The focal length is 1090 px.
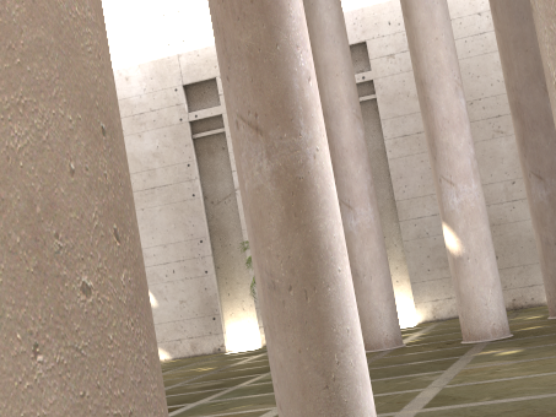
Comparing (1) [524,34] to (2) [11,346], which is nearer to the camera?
(2) [11,346]

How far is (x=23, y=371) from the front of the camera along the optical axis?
2.36 m

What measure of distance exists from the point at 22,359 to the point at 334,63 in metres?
19.0

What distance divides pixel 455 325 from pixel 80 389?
901 inches

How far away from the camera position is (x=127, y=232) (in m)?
2.65

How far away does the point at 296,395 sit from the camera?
28.9 ft

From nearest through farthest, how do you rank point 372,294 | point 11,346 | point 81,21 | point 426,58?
point 11,346, point 81,21, point 426,58, point 372,294

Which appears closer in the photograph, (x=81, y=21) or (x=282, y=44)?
(x=81, y=21)

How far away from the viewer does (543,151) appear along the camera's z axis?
21.9m

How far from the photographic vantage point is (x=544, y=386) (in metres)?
11.6

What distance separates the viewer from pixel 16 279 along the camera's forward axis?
7.80 ft

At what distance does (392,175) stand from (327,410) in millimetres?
19643

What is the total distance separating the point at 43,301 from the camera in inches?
94.4

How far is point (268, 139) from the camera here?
8904mm

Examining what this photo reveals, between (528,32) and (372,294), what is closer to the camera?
(372,294)

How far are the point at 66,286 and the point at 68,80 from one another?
492 mm

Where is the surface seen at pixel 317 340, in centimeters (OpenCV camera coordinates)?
(31, 106, 877)

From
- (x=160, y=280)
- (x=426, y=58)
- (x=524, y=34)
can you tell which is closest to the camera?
(x=426, y=58)

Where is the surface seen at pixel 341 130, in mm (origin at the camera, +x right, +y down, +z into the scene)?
(1201, -1484, 20913)

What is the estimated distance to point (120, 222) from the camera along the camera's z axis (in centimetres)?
262

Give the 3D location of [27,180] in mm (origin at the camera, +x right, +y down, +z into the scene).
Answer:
(-565, -62, 2422)

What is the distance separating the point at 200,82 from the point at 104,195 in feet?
90.0

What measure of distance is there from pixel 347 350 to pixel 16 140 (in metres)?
6.65
